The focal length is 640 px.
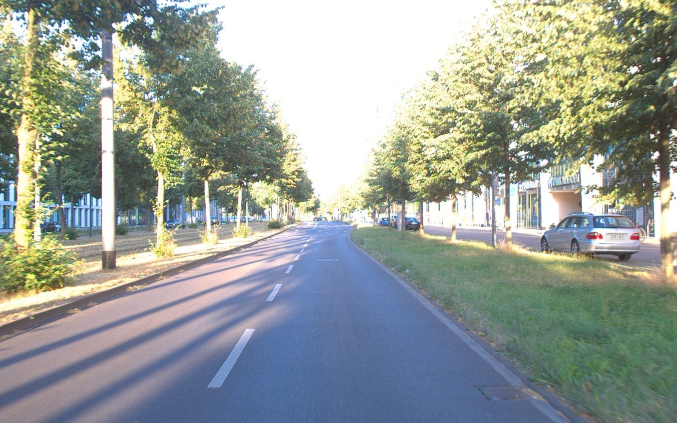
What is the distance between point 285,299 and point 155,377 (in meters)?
6.15

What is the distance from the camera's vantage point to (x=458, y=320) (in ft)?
32.5

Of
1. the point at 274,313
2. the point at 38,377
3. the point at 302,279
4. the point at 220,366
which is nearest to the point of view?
the point at 38,377

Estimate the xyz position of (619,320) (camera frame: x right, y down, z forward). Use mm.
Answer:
(3911, 1438, 8827)

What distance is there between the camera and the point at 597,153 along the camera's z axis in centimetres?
1295

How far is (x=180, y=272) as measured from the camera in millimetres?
17950

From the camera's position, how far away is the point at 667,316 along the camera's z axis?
821 cm

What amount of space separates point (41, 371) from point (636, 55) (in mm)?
11214

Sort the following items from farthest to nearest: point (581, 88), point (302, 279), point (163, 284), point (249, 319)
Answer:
1. point (302, 279)
2. point (163, 284)
3. point (581, 88)
4. point (249, 319)

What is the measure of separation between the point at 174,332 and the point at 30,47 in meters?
6.00

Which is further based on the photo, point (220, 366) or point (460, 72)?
point (460, 72)

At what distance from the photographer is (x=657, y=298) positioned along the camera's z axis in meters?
9.09

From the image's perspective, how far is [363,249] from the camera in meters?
33.3

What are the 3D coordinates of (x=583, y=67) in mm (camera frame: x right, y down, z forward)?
(4263, -2380, 11071)

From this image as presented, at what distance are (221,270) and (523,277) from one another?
30.1ft

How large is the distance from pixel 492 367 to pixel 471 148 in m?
16.4

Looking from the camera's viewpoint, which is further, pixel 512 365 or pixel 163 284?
pixel 163 284

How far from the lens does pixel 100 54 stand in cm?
1391

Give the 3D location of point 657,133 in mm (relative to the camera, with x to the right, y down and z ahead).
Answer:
(6003, -1405, 11971)

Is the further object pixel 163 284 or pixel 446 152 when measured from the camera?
pixel 446 152

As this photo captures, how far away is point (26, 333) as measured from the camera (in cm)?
852

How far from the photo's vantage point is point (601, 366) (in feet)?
19.6

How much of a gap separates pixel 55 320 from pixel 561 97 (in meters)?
9.26
